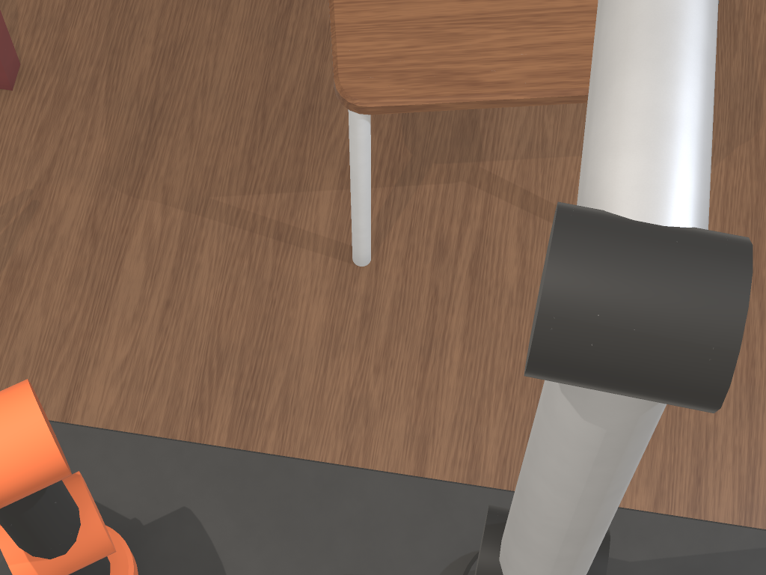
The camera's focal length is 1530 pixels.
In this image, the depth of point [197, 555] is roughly 1.36 m.
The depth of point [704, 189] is 0.80 m.
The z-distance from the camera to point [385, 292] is 2.26 m.
